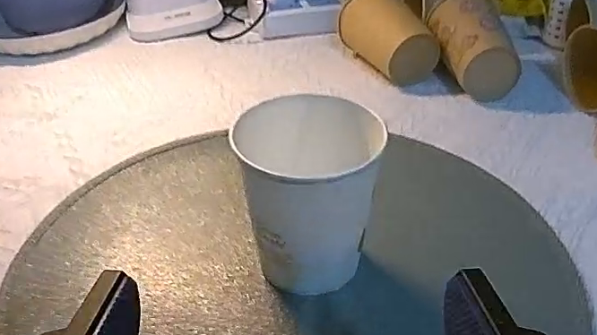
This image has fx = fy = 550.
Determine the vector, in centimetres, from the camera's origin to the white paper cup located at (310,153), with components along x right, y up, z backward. [1.0, -1.1, -28.5]
